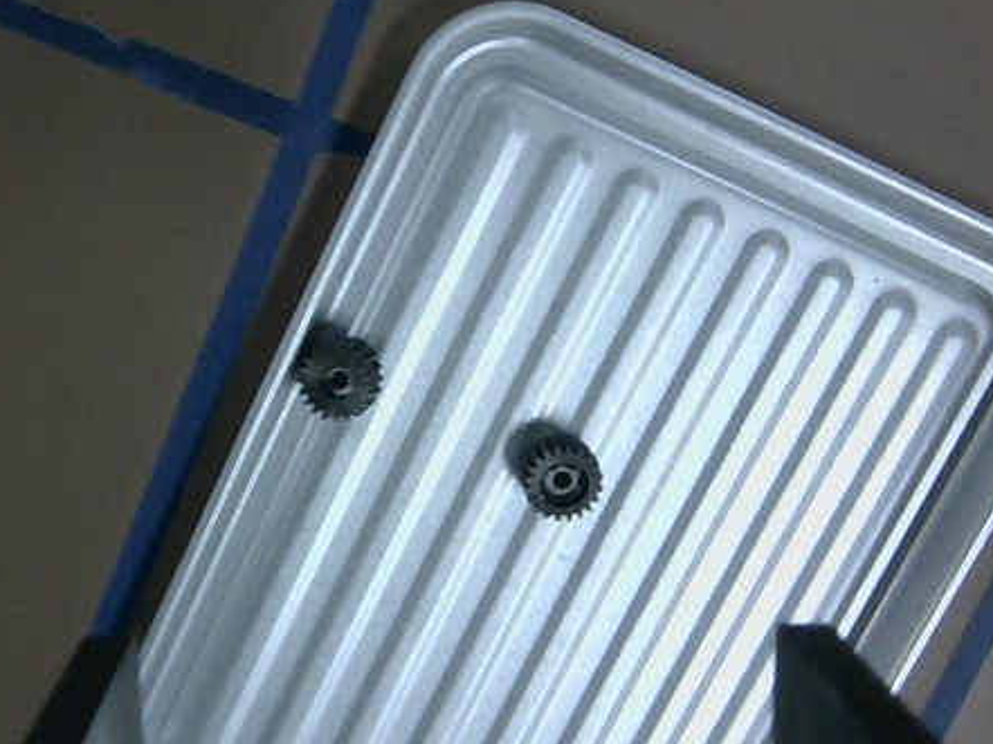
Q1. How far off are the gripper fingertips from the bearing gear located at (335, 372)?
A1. It measures 126 millimetres.

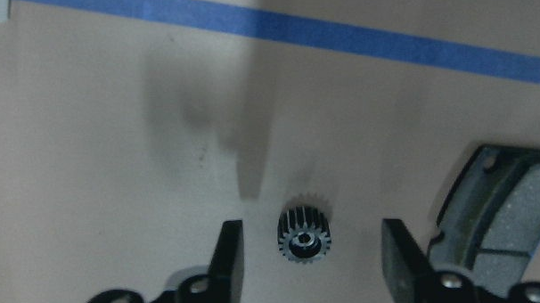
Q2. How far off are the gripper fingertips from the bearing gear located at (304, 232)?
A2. It measures 6 millimetres.

